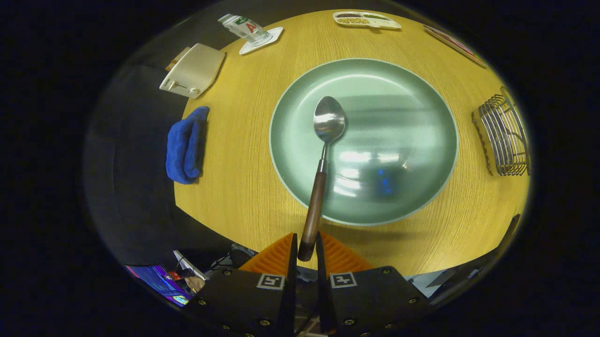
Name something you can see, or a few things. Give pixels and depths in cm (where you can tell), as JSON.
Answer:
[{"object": "cream box", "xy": [194, 70]}, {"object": "divided snack tray", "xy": [367, 19]}, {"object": "round pale green plate", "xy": [403, 116], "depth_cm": 12.7}, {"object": "folded blue cloth", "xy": [186, 145], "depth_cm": 24.1}, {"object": "spoon", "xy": [323, 164], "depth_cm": 15.0}, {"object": "white coaster", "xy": [275, 34]}]

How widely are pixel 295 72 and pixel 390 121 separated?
170 mm

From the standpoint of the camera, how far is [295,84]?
15.1cm

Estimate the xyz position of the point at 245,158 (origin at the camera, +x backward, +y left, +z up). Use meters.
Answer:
(-0.223, 0.090, 0.028)

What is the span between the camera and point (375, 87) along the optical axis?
134 millimetres

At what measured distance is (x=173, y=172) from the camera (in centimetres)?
24.8

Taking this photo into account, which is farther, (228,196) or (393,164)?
(228,196)

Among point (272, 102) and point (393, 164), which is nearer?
point (393, 164)

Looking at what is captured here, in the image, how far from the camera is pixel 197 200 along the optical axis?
0.294m

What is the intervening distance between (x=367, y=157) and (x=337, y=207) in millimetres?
67

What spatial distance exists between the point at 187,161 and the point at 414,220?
1.263ft

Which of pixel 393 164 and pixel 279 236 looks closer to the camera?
pixel 393 164

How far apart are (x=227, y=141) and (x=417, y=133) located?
11.21 inches

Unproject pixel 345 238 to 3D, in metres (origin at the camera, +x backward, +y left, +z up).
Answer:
(-0.159, -0.048, -0.085)

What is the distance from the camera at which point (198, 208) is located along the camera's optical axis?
294 mm

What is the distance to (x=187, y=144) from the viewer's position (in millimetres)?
243

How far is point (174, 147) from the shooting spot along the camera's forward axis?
9.31 inches

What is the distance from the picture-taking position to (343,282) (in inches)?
2.27
